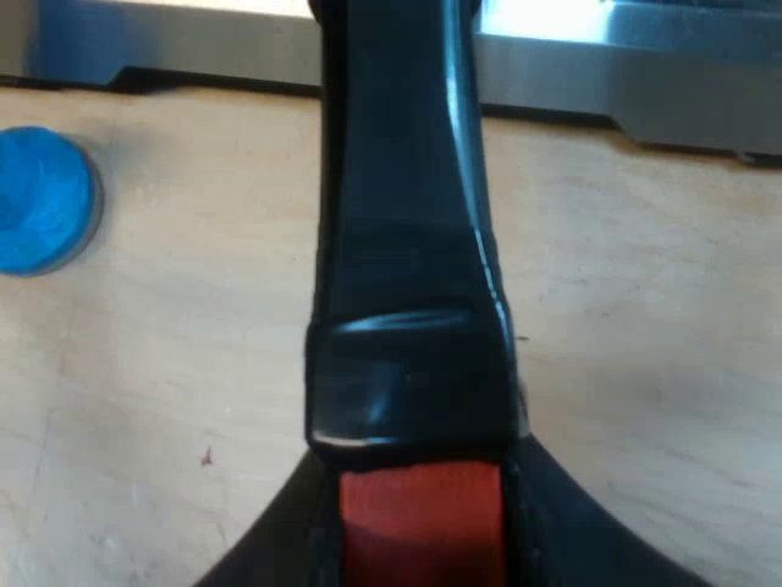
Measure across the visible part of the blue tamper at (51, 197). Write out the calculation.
Actual size ≈ 4.7 cm
Endpoints: (51, 130), (51, 270)
Apparent size = 270 − 130 = 140 px
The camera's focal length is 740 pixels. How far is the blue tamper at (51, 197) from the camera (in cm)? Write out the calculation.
Distance from the camera = focal length × actual size / apparent size = 740 × 4.7 / 140 = 24.8 cm
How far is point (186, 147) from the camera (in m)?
0.26
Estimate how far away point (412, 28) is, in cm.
9.8
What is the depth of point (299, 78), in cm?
23.1
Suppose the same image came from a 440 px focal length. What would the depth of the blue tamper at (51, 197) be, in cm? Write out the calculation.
Distance from the camera = focal length × actual size / apparent size = 440 × 4.7 / 140 = 14.8 cm
